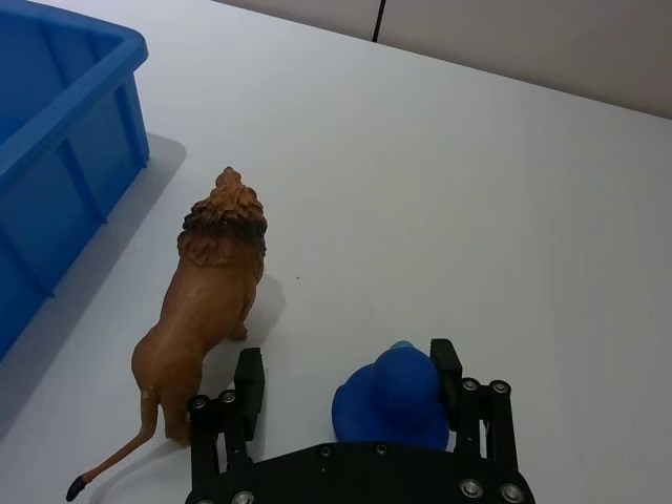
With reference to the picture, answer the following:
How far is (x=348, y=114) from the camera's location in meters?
0.320

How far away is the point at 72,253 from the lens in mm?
199

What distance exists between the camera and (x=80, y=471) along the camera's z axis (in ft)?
0.496

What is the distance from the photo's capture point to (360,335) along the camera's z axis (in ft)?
0.672

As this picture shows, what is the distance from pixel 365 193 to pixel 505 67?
0.245m

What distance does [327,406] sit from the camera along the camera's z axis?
0.593ft

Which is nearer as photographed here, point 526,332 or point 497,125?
point 526,332

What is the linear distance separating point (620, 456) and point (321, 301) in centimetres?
15.4

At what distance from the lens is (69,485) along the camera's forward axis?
148 millimetres

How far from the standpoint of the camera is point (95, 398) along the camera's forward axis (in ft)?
0.549

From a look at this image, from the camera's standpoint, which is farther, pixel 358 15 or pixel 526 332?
pixel 358 15

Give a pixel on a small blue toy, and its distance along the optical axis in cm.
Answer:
(393, 398), 15.5 cm

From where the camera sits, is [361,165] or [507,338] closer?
[507,338]

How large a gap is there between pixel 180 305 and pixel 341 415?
0.253ft

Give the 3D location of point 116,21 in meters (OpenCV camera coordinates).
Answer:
(-0.186, -0.198, 0.350)

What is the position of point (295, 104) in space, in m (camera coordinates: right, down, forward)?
(-0.030, -0.114, 0.318)

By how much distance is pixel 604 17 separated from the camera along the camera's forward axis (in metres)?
0.354

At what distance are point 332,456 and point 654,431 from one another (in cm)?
17.9

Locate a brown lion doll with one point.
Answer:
(204, 305)
